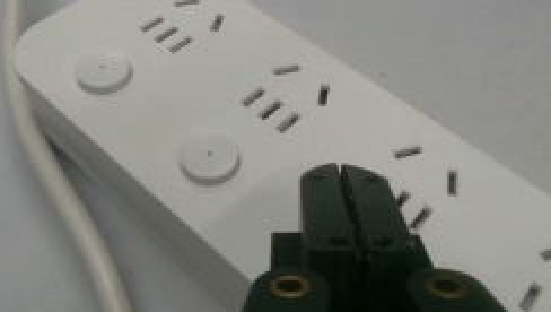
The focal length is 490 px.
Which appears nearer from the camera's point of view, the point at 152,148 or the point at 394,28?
the point at 152,148

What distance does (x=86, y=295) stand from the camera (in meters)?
0.131

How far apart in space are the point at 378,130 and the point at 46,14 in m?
0.142

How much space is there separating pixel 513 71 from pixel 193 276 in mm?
144

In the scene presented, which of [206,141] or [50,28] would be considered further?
[50,28]

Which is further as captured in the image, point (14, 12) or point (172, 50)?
point (14, 12)

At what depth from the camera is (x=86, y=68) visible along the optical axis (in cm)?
13.5

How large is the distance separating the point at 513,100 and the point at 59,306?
0.166 m

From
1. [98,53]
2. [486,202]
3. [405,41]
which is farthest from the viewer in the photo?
[405,41]

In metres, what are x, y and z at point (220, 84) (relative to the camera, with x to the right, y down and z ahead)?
(-0.015, -0.019, 0.137)

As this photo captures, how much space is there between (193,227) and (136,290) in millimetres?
36

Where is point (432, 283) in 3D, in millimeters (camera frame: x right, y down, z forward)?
(23, 19, 70)

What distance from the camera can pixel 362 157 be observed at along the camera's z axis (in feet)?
0.408

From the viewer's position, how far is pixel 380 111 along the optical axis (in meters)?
0.134

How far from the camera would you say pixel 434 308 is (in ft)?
0.210

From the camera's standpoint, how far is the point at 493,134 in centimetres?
17.0

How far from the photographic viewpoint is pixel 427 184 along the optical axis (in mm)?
121

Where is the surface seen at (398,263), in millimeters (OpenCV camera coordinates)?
(19, 17, 74)

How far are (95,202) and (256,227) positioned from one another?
6.1cm

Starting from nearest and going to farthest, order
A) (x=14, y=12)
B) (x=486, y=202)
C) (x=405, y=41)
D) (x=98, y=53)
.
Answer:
(x=486, y=202) < (x=98, y=53) < (x=14, y=12) < (x=405, y=41)

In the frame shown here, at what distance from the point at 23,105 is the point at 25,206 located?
31 millimetres

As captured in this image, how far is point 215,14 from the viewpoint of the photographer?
154 millimetres

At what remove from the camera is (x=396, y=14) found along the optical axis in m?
0.206
